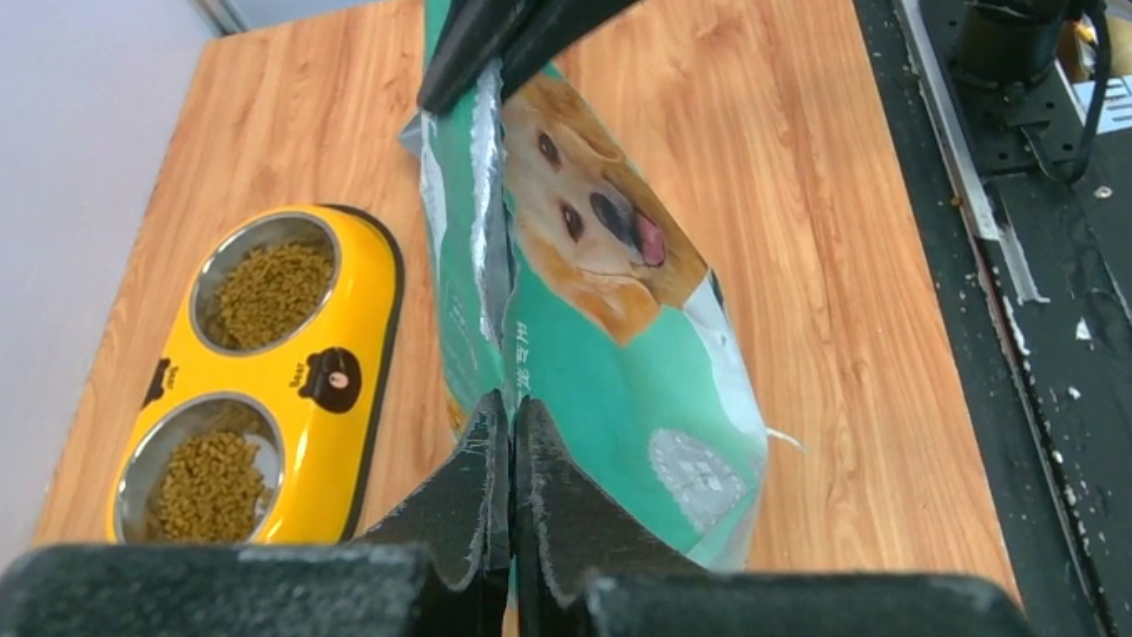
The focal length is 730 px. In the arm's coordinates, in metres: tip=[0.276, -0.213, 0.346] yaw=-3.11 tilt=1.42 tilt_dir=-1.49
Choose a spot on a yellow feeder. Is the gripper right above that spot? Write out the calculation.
Yellow feeder: pixel (288, 393)
Where the gripper would land: (690, 626)
Offset right in the image ≈ -0.267 m
Offset up in the image ≈ 0.162 m
Image right, in the arm's axes = (cos(yaw), sin(yaw)) = (cos(-3.11), sin(-3.11)) = (-1.000, -0.032)
Image up, in the arm's axes = (-sin(yaw), cos(yaw)) = (0.032, -1.000)
Move = offset right × image right + offset up × image up = -0.267 × (-1.000, -0.032) + 0.162 × (0.032, -1.000) = (0.272, -0.153) m
Goal = tip + move = (0.276, -0.213) + (0.272, -0.153) = (0.548, -0.366) m
Distance to move = √(0.272² + (-0.153)²) = 0.312 m
Lined up (within 0.02 m)? 0.312 ≥ 0.02, so no
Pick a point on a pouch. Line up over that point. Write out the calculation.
Pouch: pixel (584, 323)
Where the gripper would land: (690, 626)
Offset right in the image ≈ 0.002 m
Offset up in the image ≈ 0.056 m
Image right, in the arm's axes = (cos(yaw), sin(yaw)) = (cos(-3.11), sin(-3.11)) = (-1.000, -0.032)
Image up, in the arm's axes = (-sin(yaw), cos(yaw)) = (0.032, -1.000)
Move = offset right × image right + offset up × image up = 0.002 × (-1.000, -0.032) + 0.056 × (0.032, -1.000) = (0.000, -0.056) m
Goal = tip + move = (0.276, -0.213) + (0.000, -0.056) = (0.276, -0.269) m
Distance to move = √(0.000² + (-0.056)²) = 0.056 m
Lined up before the move (within 0.02 m)? 0.056 ≥ 0.02, so no
